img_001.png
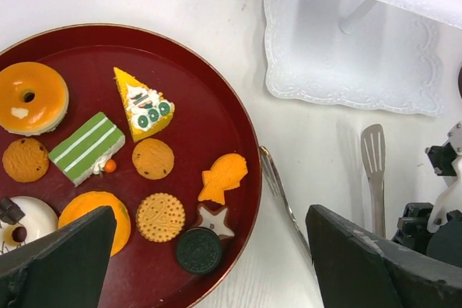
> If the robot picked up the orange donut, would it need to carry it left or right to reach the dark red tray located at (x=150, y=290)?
right
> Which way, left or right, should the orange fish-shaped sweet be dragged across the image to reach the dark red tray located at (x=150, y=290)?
left
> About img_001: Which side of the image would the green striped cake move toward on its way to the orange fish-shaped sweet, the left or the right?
right
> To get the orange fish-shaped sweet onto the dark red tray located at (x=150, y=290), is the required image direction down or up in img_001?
down
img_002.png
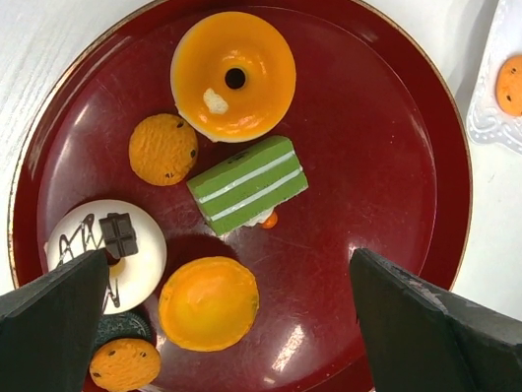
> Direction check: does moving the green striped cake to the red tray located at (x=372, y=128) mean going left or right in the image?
right
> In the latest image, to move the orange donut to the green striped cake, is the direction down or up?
down
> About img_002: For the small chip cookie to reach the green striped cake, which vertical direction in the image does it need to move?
down
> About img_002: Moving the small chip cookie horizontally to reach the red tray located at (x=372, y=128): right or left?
left
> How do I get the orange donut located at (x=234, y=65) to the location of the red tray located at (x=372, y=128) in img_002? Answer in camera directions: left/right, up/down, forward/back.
right by 0.10 meters, down by 0.02 meters and forward by 0.06 meters
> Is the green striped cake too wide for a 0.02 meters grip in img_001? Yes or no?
yes
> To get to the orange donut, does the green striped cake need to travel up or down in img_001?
up
